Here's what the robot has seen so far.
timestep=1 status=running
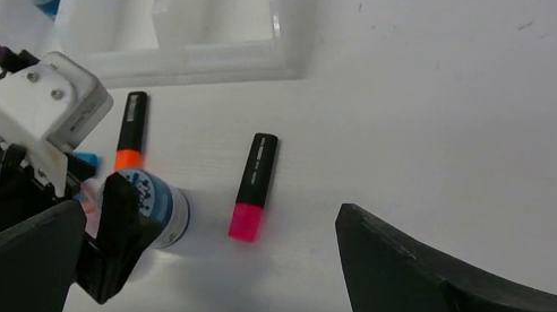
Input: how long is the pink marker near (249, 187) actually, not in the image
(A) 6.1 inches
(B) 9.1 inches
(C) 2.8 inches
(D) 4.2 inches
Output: D
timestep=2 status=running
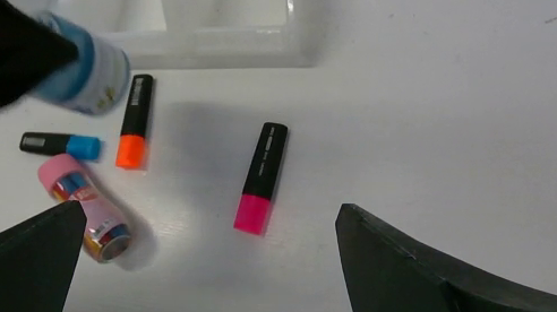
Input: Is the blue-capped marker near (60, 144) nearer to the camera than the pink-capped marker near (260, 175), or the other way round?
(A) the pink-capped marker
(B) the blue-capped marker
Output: A
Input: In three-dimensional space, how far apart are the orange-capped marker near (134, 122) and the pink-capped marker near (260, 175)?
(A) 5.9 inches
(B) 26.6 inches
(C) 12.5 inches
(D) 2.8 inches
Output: A
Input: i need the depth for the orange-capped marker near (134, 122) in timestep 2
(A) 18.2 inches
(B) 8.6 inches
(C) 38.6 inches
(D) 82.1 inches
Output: A
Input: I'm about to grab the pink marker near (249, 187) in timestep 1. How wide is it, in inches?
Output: 1.0 inches.
